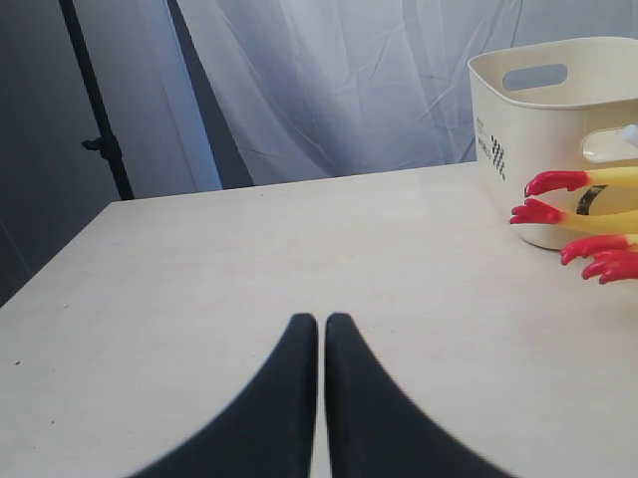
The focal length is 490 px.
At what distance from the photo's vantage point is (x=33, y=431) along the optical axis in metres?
0.370

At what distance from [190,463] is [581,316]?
1.293 ft

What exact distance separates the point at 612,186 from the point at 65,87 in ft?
3.108

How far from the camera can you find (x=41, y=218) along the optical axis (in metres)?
1.138

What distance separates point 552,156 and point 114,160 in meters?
0.667

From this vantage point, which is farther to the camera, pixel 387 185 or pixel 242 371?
pixel 387 185

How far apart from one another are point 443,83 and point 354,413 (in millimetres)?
763

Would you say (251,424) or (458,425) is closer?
(251,424)

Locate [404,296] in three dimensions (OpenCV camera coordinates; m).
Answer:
(0.077, 0.071, 0.439)

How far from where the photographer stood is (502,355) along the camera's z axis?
1.186 feet

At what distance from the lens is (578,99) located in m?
0.596

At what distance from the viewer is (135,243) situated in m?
0.620

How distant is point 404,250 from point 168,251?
0.279 metres

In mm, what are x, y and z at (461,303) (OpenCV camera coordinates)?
(122, 74, 418)

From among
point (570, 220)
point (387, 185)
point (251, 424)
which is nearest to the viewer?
point (251, 424)

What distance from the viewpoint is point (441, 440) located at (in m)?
0.068

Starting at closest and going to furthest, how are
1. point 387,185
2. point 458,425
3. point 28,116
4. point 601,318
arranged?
1. point 458,425
2. point 601,318
3. point 387,185
4. point 28,116

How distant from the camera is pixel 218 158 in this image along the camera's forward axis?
3.625 feet

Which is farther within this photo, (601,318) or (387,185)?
(387,185)

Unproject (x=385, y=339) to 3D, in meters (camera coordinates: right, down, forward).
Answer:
(0.054, 0.099, 0.396)

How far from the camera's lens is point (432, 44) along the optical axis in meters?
0.747

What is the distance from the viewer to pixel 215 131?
106.7cm

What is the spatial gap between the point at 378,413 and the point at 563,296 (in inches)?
15.18
